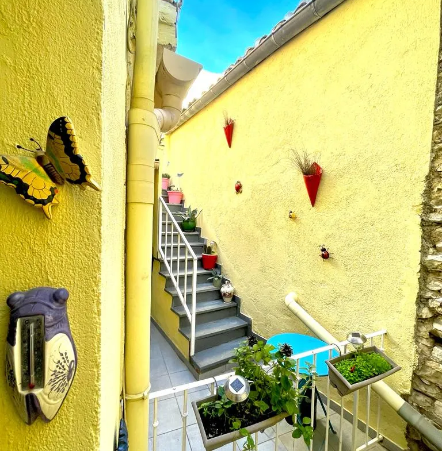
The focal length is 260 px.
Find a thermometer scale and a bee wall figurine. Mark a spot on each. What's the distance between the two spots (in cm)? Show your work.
Thermometer scale: pixel (32, 351), depth ≈ 53.5 cm
Bee wall figurine: pixel (39, 352), depth ≈ 53.9 cm
Difference across the image ≈ 1.2 cm
Depth difference = 53.9 - 53.5 = 0.4 cm
Straight-line distance = sqrt(difference across the image^2 + depth difference^2) = sqrt(1.2^2 + 0.4^2) = 1.3 cm
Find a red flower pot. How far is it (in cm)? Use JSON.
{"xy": [313, 182], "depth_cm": 189.0}
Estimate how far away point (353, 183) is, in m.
1.71
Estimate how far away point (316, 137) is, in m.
1.94
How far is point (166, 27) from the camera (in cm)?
140.2
